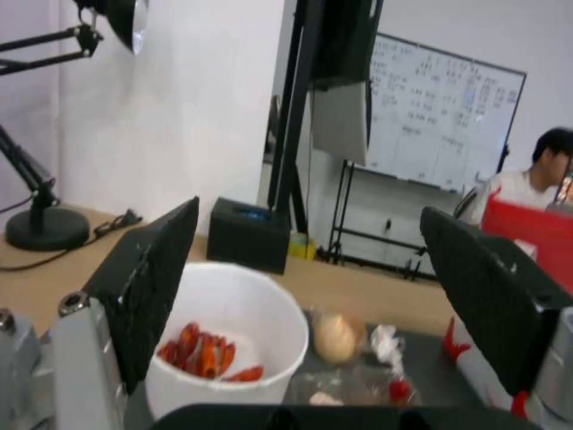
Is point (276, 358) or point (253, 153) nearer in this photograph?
point (276, 358)

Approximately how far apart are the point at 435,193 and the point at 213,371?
10.765 feet

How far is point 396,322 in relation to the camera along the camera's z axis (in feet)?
2.223

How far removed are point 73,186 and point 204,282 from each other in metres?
0.574

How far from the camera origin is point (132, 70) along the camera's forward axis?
2.440 ft

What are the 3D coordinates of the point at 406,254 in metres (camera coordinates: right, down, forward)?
(1.367, 0.319, 3.270)

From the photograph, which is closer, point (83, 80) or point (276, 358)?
point (276, 358)

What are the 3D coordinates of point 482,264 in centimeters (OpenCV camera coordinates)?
(6.1, 1.1, 8.9)

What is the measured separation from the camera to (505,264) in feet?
0.274

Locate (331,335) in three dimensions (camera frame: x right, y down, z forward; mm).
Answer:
(80, 156, 506)

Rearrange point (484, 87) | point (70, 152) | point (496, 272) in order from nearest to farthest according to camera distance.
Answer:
point (496, 272)
point (70, 152)
point (484, 87)

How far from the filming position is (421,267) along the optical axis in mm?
3282

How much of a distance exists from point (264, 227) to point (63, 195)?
1.902ft

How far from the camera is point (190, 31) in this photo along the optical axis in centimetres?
73.2

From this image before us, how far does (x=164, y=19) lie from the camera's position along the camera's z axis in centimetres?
72.3

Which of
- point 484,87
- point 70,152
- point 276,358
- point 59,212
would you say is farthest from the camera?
point 484,87

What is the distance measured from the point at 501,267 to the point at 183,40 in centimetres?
80.7

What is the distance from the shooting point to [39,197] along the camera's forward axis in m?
0.625

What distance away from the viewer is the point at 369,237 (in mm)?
3062

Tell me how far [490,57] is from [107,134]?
3.296m

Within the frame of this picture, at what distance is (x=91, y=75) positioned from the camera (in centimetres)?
74.2

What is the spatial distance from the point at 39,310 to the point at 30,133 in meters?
0.466

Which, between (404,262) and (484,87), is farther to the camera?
(404,262)
